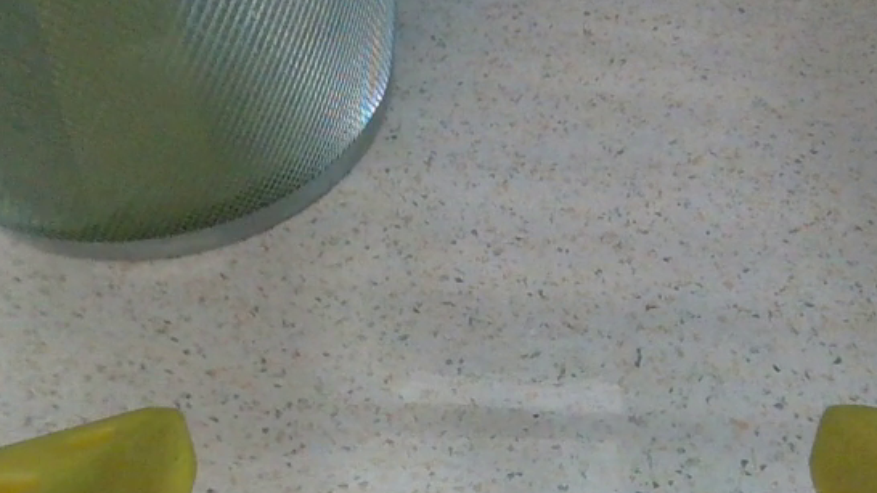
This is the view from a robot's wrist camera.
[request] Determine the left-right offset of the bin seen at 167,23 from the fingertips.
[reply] Close to 96 mm left.
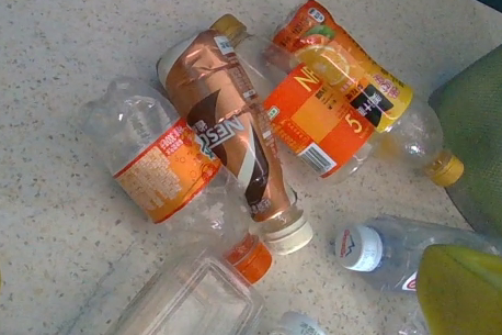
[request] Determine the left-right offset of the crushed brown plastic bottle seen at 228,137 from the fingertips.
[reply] Close to 14 mm right.
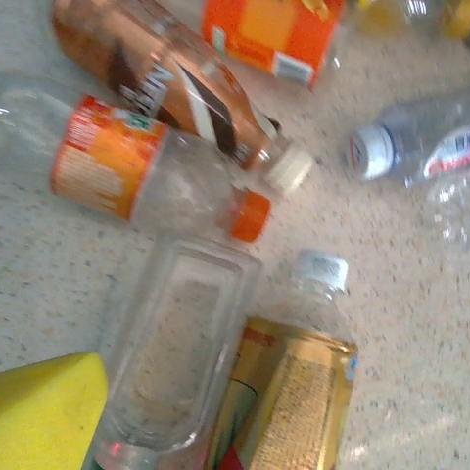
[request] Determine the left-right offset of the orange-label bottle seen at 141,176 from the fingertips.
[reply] Close to 77 mm left.
